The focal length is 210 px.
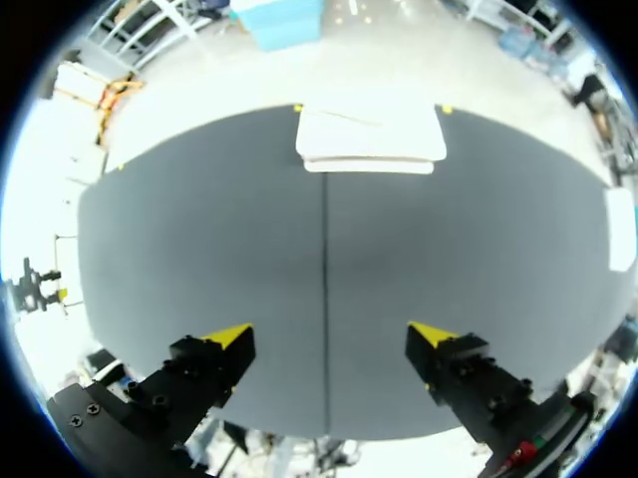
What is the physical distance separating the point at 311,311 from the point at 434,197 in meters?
0.259

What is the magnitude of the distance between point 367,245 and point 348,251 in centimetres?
2.9

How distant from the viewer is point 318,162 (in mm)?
294

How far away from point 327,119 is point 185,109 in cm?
37.3

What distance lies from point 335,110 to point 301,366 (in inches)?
15.88

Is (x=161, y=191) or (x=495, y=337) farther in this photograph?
(x=161, y=191)

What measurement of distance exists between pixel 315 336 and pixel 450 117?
0.448 metres

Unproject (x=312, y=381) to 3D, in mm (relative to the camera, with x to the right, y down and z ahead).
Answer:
(-29, 238, 321)

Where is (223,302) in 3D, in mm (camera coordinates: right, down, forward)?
(-185, 96, 333)

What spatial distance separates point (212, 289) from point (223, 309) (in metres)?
0.041

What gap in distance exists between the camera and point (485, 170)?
0.916ft

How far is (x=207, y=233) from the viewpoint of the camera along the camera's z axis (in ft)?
1.089

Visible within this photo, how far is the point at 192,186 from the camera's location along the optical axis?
0.333 m

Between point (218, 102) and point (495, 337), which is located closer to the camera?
point (495, 337)

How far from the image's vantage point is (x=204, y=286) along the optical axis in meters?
0.337

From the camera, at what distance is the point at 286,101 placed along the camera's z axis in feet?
1.056

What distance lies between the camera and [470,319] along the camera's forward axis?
0.949 ft

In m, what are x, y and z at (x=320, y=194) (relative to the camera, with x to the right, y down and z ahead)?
(-0.013, -0.079, 0.310)

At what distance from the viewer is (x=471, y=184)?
11.18 inches

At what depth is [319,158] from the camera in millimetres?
281
